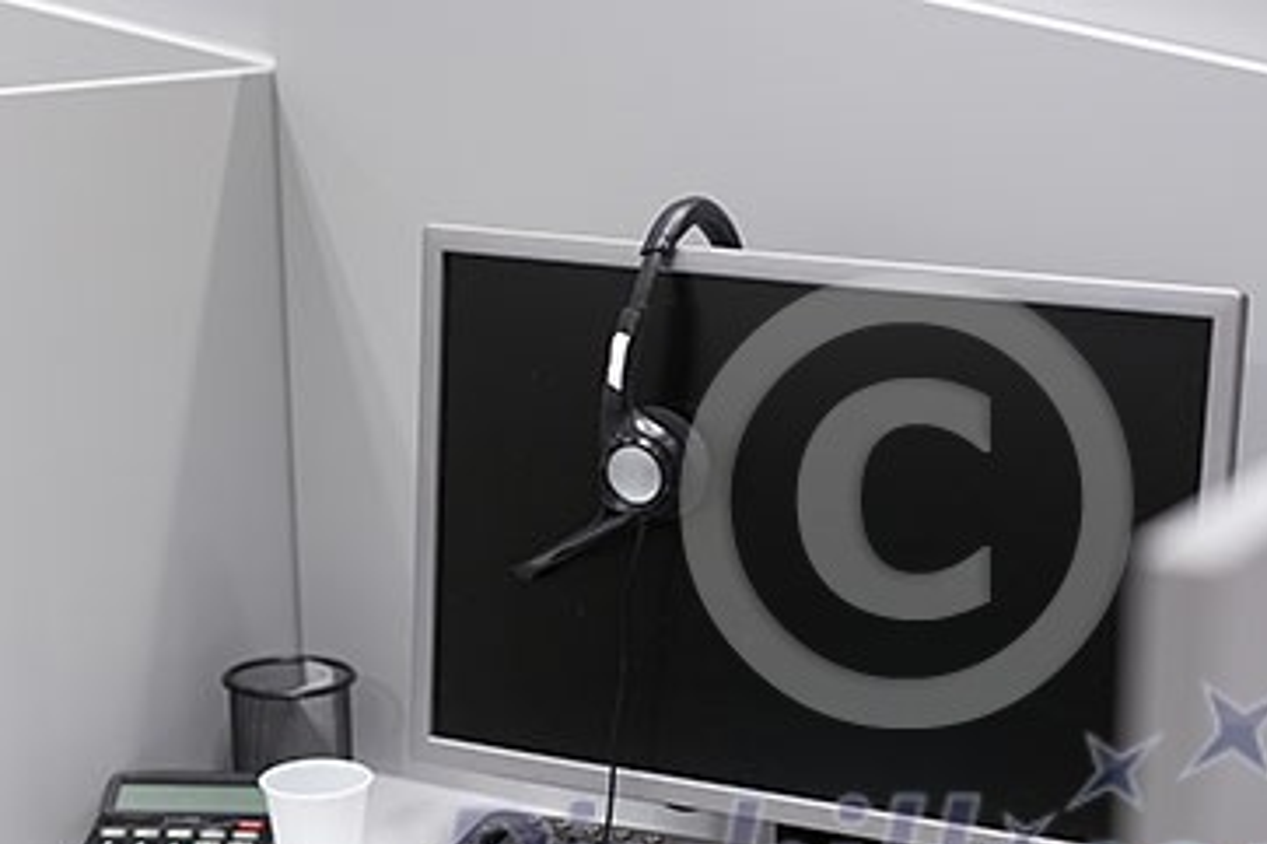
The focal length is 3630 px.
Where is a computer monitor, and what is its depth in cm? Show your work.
Location: (806, 530)
Edges: (421, 537), (1219, 481)
Apparent size = √((1219 − 421)² + (537 − 481)²) = 800 px
Real size ≈ 47.1 cm
Depth = focal length × real size / apparent size = 3630 × 47.1 / 800 = 213.7 cm
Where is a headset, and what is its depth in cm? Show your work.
Location: (631, 422)
Edges: (586, 551), (694, 197)
Apparent size = √((694 − 586)² + (551 − 197)²) = 370 px
Real size ≈ 21.8 cm
Depth = focal length × real size / apparent size = 3630 × 21.8 / 370 = 213.9 cm
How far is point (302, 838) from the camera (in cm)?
222.6
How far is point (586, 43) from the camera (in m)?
2.259
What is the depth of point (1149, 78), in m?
2.119
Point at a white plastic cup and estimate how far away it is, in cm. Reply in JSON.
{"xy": [316, 828], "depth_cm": 222.5}
